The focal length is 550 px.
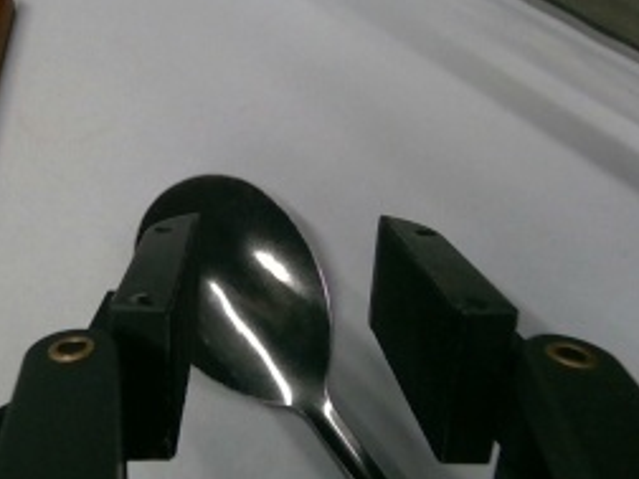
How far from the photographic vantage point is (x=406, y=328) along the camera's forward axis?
3.24 inches

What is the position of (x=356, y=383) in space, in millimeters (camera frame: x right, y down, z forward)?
(7, 28, 110)

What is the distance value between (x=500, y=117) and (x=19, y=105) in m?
0.130

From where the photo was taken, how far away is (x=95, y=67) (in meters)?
0.152

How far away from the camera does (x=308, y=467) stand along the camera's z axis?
0.106 meters

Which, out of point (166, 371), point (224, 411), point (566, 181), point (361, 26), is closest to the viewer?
point (166, 371)

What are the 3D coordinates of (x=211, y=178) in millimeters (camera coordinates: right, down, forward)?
(-23, -13, 113)

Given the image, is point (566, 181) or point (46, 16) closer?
point (566, 181)

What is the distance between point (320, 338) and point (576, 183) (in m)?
0.069

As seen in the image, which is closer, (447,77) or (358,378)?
(358,378)

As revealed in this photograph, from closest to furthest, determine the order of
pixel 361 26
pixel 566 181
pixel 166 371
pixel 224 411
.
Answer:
pixel 166 371, pixel 224 411, pixel 566 181, pixel 361 26

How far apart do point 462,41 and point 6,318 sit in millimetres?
132

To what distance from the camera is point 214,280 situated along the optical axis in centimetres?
9.9

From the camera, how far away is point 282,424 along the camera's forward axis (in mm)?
109

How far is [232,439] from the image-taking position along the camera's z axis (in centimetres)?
10.8

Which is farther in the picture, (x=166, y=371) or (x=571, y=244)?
(x=571, y=244)

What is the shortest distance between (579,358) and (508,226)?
57mm

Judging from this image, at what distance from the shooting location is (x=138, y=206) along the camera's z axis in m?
0.131

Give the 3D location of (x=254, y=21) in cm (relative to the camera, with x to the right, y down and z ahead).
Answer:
(-1.8, -6.2, 15.4)

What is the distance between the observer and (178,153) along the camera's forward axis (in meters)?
0.137

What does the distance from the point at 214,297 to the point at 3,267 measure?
66mm

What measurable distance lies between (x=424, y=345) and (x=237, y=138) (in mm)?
80

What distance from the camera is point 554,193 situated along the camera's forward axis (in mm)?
126
